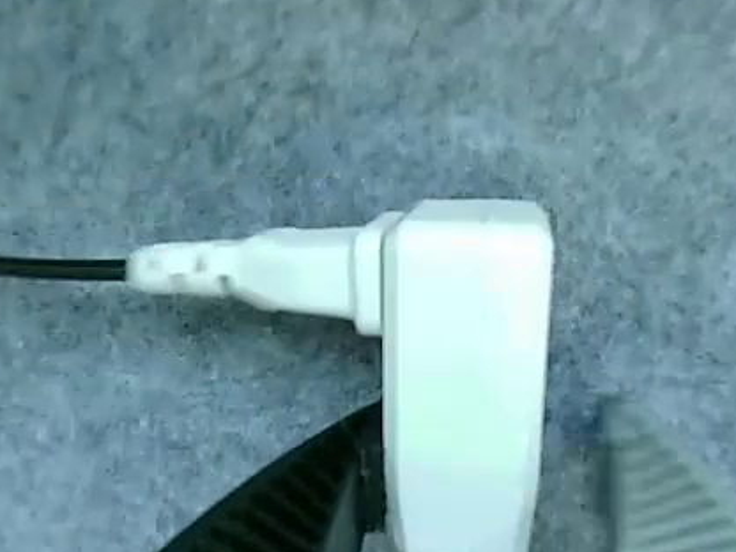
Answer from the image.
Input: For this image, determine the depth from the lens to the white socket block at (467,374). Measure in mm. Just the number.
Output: 97
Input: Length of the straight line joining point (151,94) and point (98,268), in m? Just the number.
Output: 0.029
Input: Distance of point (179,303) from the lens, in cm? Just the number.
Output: 13.6
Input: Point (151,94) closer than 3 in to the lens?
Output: No
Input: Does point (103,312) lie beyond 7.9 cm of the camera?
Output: Yes
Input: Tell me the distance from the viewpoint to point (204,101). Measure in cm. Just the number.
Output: 13.0
